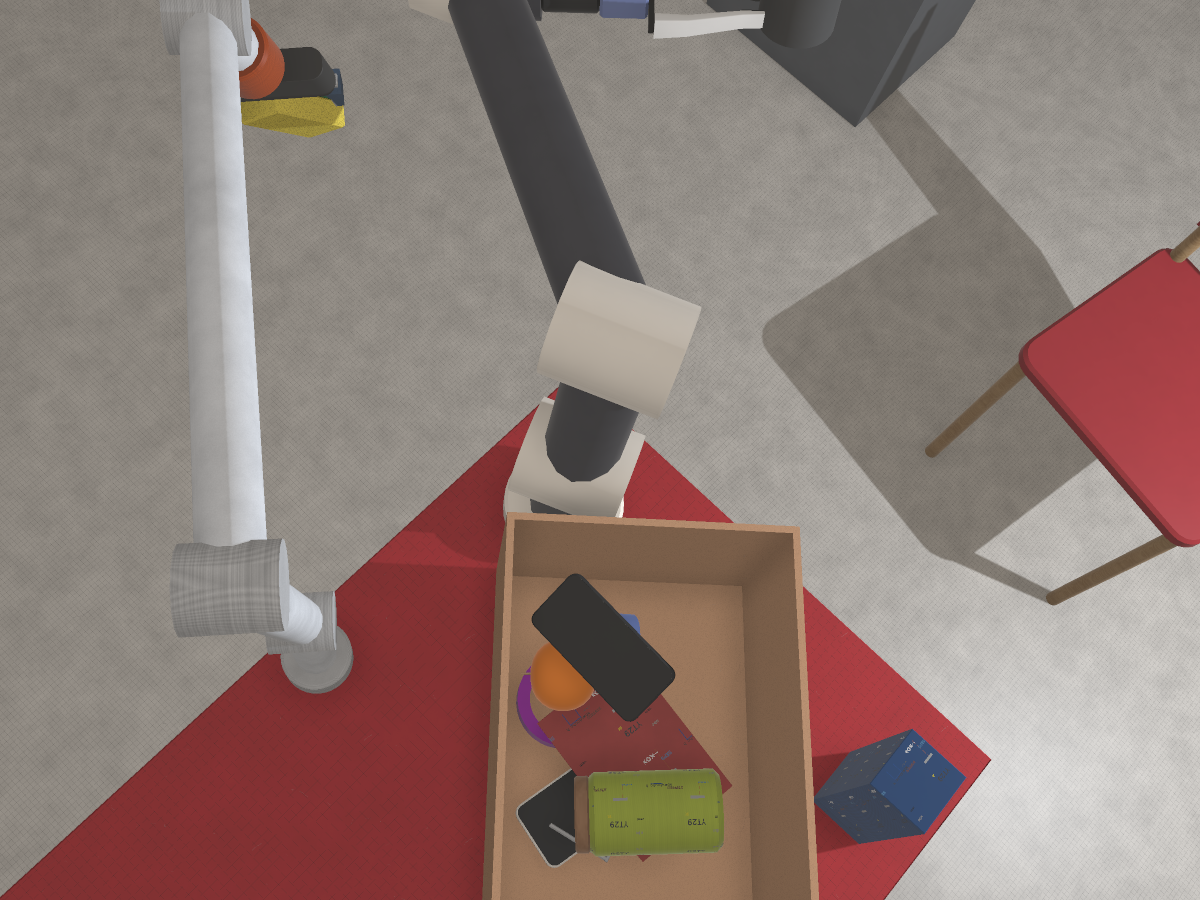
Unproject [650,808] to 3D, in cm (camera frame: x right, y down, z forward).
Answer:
(5.1, 35.9, 119.3)

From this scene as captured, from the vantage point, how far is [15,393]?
2278 millimetres

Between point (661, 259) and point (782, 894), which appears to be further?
point (661, 259)

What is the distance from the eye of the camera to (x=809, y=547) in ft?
7.801

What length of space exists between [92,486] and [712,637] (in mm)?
1379

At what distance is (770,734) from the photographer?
126.1 cm

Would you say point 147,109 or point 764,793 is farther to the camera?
point 147,109

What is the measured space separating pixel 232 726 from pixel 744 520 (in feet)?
4.254

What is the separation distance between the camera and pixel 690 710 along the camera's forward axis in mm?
1360

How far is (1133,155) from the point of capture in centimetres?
284.2

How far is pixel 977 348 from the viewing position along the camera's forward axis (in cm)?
259.4

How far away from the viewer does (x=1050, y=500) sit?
248.5 cm

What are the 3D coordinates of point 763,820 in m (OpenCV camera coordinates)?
(0.174, 0.395, 1.269)

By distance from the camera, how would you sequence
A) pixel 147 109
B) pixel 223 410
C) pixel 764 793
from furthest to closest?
pixel 147 109 > pixel 764 793 > pixel 223 410

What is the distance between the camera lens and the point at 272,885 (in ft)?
4.071

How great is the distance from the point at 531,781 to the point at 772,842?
0.268 metres

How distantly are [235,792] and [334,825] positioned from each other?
111 millimetres
